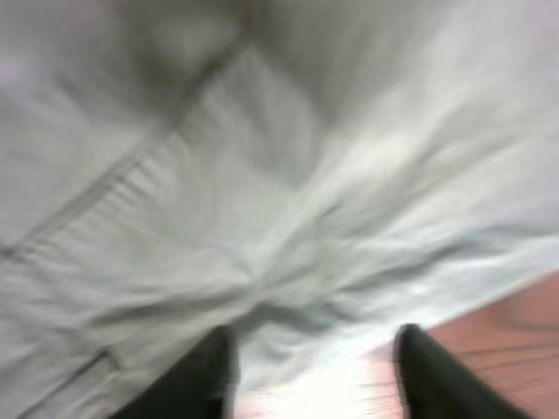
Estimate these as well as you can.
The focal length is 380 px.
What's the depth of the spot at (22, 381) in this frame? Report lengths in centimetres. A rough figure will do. 21 centimetres from the camera.
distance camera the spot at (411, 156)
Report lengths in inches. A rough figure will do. Roughly 8 inches.
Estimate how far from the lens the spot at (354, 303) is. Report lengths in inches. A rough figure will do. The depth is 9 inches.
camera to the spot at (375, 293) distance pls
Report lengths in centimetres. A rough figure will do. I'd estimate 22 centimetres.
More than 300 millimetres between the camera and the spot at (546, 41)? no
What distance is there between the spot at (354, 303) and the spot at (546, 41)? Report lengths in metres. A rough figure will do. They're about 0.18 metres apart.
